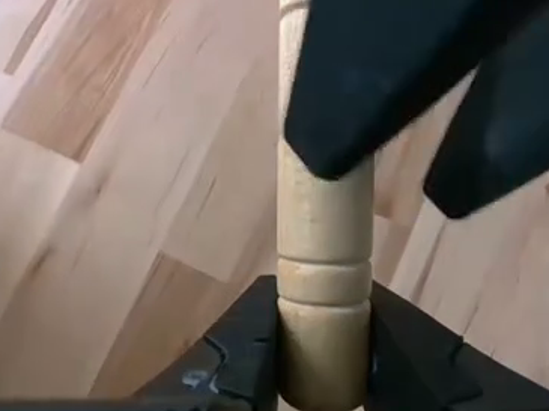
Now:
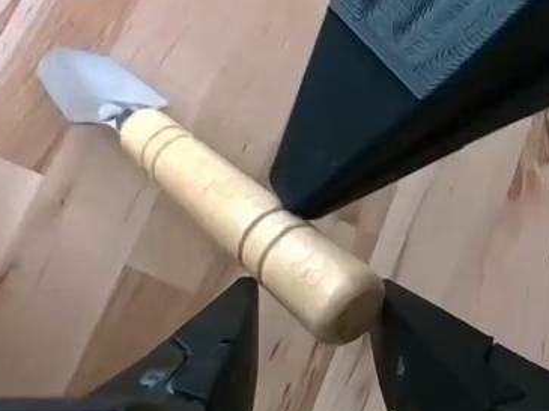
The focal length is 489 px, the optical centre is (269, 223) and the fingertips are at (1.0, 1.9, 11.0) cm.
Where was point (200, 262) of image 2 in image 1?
[233, 249]
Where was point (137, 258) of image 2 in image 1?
[171, 244]
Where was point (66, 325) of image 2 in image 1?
[101, 310]
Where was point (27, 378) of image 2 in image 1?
[64, 360]
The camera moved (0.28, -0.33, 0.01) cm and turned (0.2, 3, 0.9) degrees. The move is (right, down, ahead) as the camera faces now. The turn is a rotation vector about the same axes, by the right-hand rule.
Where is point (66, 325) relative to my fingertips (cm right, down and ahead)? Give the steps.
In image 1: (101, 310)
Lens distortion: small
Corrected for the turn = (101, 310) rotated by (-0.2, -3, -0.9) degrees = (73, 316)
Parallax in y = 316 - 325 = -9 px, too small to triangulate
Depth by eye: about 18.1 cm
Right of the camera = (x - centre x) * depth / focal length = (66 - 269) * 18.1 / 489 = -7.5 cm
Down from the camera = (y - centre y) * depth / focal length = (325 - 223) * 18.1 / 489 = 3.8 cm
Offset = (right, down, depth) - fingertips = (-7.5, 3.8, 18.1) - (1.0, 1.9, 11.0) = (-8.5, 1.9, 7.1) cm
Between the fingers? no
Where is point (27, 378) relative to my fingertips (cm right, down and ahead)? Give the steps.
In image 1: (64, 360)
Lens distortion: small
Corrected for the turn = (64, 360) rotated by (-0.2, -3, -0.9) degrees = (35, 369)
Parallax in y = 369 - 378 = -9 px, too small to triangulate
Depth by eye: about 17.7 cm
Right of the camera = (x - centre x) * depth / focal length = (27 - 269) * 17.7 / 489 = -8.8 cm
Down from the camera = (y - centre y) * depth / focal length = (378 - 223) * 17.7 / 489 = 5.6 cm
Offset = (right, down, depth) - fingertips = (-8.8, 5.6, 17.7) - (1.0, 1.9, 11.0) = (-9.8, 3.7, 6.7) cm
Between the fingers? no
